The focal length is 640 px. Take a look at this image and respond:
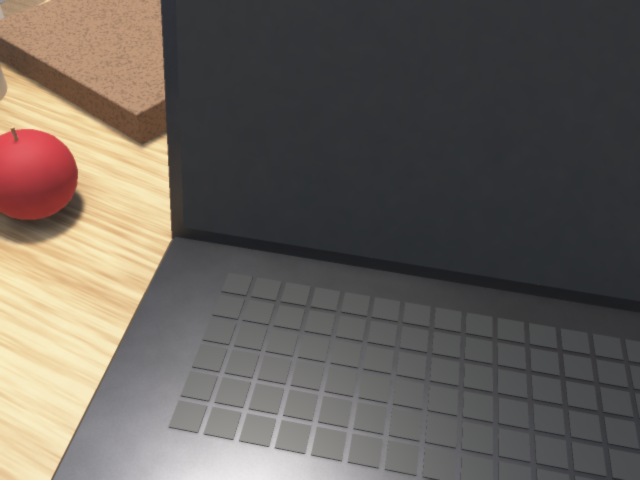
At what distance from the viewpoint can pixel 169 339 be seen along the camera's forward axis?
377 mm

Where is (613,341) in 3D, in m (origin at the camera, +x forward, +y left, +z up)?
(0.387, -0.176, -0.061)

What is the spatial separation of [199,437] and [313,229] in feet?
0.48

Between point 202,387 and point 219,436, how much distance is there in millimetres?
31

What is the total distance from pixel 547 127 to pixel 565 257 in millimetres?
86

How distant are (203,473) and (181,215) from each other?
0.568ft

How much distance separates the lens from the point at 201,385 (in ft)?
1.16

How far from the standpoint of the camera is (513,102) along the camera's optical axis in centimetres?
35.2

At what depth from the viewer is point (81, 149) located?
51.9 cm

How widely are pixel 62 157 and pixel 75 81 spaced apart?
129mm

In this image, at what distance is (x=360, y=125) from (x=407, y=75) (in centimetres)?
3.9

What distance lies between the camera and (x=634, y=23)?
322 millimetres

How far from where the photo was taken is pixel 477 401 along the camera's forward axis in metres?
0.35

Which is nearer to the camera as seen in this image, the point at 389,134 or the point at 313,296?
the point at 389,134

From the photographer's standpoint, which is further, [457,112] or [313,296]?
[313,296]

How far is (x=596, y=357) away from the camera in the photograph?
0.38 m

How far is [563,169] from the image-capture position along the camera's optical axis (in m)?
0.37

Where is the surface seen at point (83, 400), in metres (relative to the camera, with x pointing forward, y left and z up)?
(0.360, 0.132, -0.090)

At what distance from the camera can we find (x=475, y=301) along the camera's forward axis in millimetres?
406

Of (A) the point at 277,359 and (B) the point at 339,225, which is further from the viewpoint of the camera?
(B) the point at 339,225

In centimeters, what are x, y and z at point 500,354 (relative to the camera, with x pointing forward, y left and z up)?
(37.7, -10.6, -6.7)
